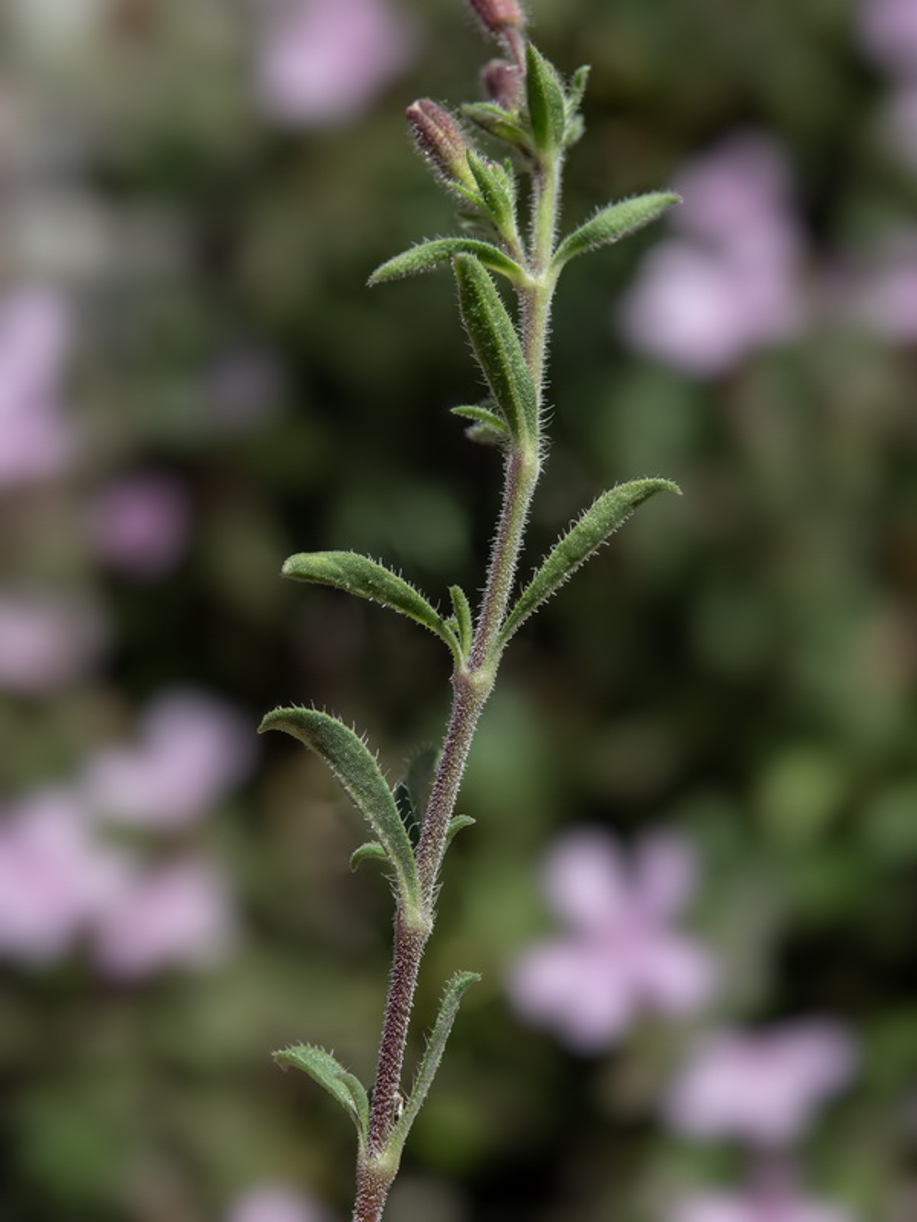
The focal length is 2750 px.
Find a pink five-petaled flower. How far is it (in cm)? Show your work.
Pixel: (613, 941)
Endpoints: (573, 1048), (653, 836)
Size in pixels = √((653 - 573)² + (1048 - 836)²) = 227 px
Actual size ≈ 1.6 cm
Depth = focal length · actual size / size in pixels = 2750 · 1.6 / 227 = 19.4 cm
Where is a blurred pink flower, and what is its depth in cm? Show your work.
Pixel: (720, 263)
Endpoints: (683, 367), (769, 141)
Size in pixels = √((769 - 683)² + (367 - 141)²) = 242 px
Actual size ≈ 1.9 cm
Depth = focal length · actual size / size in pixels = 2750 · 1.9 / 242 = 21.6 cm
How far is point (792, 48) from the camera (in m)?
0.214
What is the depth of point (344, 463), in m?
0.214
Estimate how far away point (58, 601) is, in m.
0.209
